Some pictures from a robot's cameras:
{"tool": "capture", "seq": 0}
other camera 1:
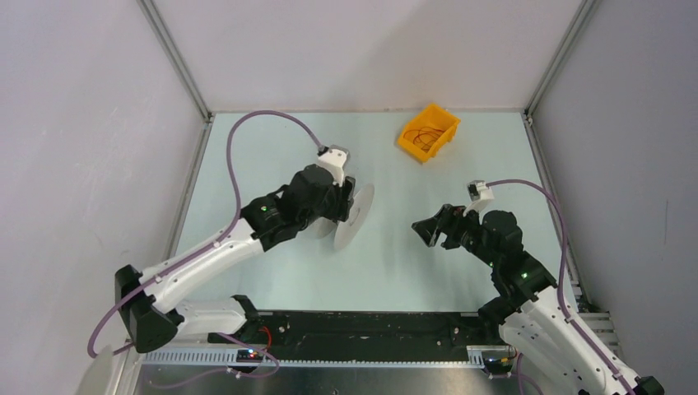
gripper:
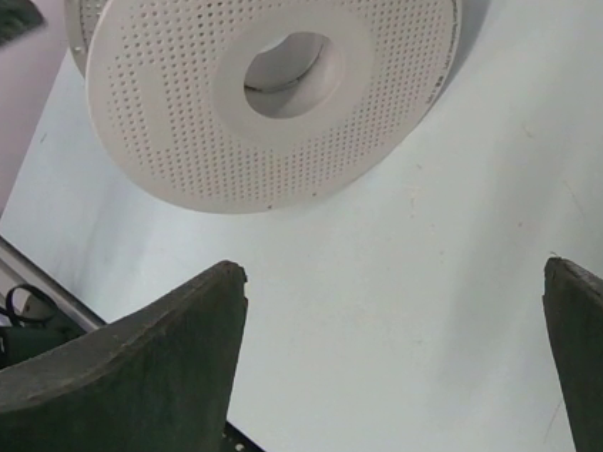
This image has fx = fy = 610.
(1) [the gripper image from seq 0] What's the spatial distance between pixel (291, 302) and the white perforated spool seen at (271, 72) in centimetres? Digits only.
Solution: 16.7
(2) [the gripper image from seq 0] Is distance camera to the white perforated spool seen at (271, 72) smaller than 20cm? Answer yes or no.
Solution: no
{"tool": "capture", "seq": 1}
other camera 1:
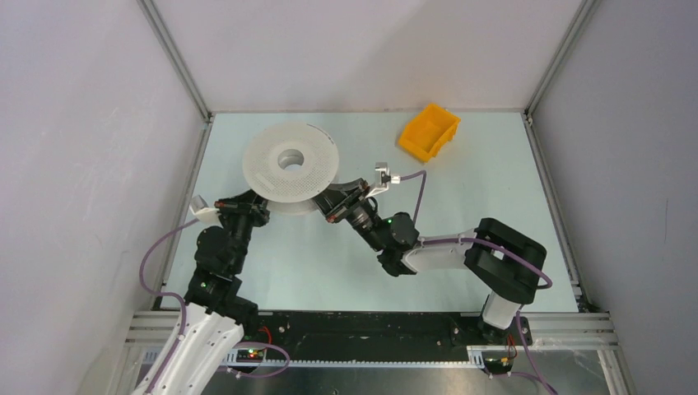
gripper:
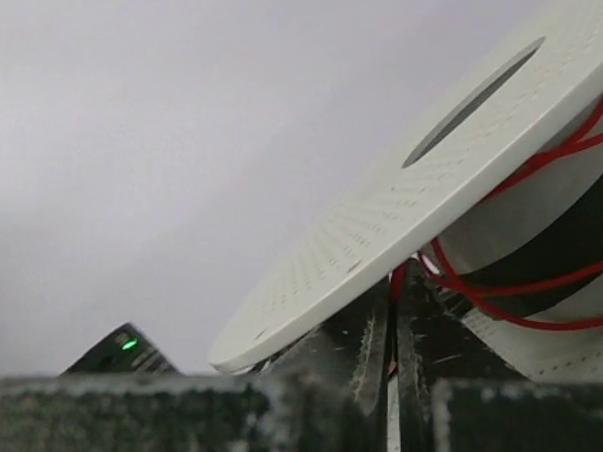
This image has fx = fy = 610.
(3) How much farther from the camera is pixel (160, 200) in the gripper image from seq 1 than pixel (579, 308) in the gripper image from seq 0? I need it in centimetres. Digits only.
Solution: 53.1
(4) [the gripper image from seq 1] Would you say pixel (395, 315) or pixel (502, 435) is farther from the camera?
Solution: pixel (395, 315)
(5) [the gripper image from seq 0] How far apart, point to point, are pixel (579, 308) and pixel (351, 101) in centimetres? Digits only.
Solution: 24.2
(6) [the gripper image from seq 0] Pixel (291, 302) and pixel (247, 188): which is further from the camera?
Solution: pixel (291, 302)
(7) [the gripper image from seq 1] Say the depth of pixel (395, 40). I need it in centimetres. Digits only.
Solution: 62.3
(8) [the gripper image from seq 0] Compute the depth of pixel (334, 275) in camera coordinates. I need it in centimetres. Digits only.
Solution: 40.4
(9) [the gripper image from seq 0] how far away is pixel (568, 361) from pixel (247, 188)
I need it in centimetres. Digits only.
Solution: 25.6
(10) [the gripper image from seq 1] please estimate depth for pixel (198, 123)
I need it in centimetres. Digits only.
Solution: 64.0
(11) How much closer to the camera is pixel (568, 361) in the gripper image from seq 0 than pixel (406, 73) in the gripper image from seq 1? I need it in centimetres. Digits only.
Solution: 50.1
